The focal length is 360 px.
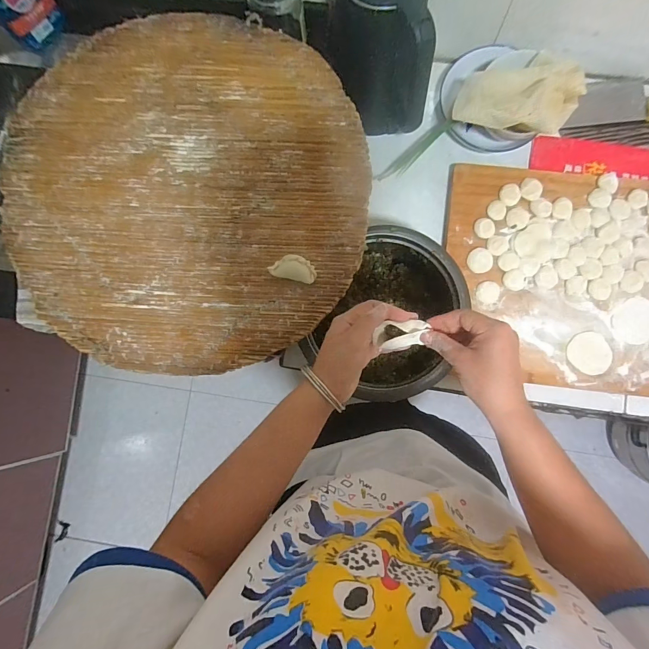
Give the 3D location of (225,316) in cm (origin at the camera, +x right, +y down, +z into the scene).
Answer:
(-12.7, -0.8, 48.1)

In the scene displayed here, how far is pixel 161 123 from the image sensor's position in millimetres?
543

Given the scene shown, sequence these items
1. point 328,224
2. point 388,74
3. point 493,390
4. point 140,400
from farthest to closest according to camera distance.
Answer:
point 140,400 → point 388,74 → point 328,224 → point 493,390

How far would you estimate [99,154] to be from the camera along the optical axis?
53.9cm

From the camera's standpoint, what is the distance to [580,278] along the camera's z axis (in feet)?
1.990

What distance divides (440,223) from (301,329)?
363 mm

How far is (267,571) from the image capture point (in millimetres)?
242

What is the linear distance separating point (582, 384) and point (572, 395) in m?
0.054

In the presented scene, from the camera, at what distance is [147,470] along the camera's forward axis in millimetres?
1361

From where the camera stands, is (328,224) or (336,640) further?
(328,224)

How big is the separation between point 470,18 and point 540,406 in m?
0.671

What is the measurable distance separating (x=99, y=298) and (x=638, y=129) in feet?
3.092

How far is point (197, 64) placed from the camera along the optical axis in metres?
0.555

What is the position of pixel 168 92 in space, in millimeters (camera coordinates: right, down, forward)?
(-217, -321, 551)

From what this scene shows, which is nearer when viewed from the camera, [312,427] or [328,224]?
[312,427]

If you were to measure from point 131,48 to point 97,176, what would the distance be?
19.3 centimetres

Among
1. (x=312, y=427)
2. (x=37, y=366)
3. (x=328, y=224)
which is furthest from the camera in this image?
(x=37, y=366)

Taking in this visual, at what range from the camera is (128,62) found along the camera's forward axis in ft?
1.835

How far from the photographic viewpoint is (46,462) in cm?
120.2

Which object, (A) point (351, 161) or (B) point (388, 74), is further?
(B) point (388, 74)

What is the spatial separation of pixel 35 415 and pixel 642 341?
5.032 feet

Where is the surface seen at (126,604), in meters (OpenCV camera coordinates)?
(-0.132, 0.188, 0.232)

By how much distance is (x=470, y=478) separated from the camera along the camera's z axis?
0.418 meters
